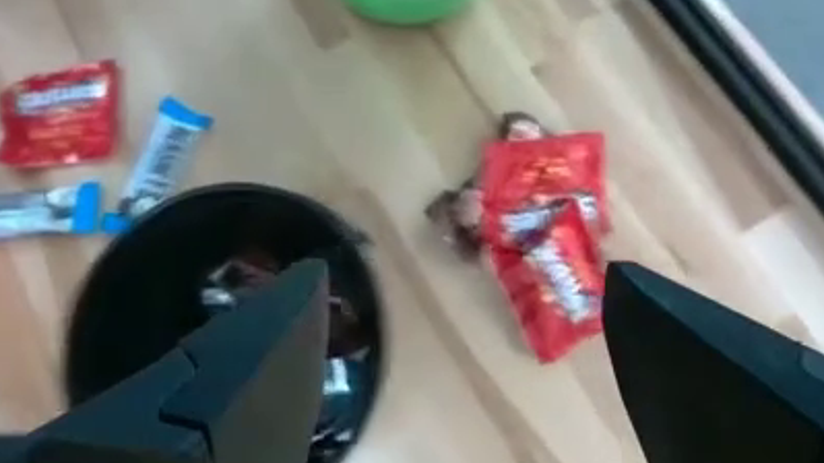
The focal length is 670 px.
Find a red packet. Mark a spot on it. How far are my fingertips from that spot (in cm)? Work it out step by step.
Where the fingertips would meet: pixel (485, 298), depth ≈ 10.9 cm
Red packet: pixel (58, 106), depth ≈ 44.7 cm
Forward = object depth - fingertip depth = 44.7 - 10.9 = 33.8 cm
Right of the fingertips ≈ -25.2 cm
Down from the fingertips ≈ -7.0 cm
Distance = √(forward² + right² + down²) = √(33.8² + (-25.2)² + (-7.0)²) = 42.7 cm
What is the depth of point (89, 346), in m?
0.31
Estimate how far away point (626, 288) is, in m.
0.10
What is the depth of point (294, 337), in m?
0.08
